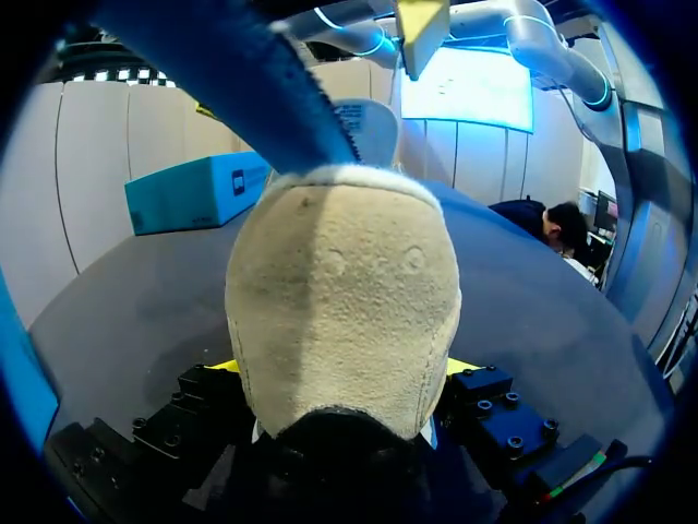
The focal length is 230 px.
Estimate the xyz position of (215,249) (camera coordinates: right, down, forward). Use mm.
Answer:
(-196, -27, 306)

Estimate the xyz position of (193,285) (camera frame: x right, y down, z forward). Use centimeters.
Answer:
(-17.4, 2.0, 22.1)

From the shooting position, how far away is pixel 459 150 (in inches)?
67.25

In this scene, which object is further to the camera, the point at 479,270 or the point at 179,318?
the point at 479,270

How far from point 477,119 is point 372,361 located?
1764 millimetres

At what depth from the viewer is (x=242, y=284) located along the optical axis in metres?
0.055

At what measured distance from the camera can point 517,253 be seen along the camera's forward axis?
29.4 centimetres

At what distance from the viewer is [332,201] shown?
0.166 ft

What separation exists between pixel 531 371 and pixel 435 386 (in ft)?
0.431

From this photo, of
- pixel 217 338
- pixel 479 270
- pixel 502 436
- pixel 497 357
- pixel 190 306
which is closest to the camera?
pixel 502 436

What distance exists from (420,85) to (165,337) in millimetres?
2028

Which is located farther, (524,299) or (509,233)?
(509,233)

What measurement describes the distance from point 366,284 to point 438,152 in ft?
7.198

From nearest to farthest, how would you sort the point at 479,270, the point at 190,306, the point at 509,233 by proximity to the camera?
the point at 190,306 < the point at 479,270 < the point at 509,233

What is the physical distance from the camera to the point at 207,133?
1898mm

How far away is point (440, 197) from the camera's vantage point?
2.043 feet

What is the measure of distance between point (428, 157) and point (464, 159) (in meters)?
0.340

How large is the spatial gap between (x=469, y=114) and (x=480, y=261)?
61.27 inches

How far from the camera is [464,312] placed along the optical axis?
0.603 feet

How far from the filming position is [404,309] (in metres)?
0.053

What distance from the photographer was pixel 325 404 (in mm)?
50

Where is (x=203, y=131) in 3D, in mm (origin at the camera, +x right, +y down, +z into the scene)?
(-1563, -1483, 1835)
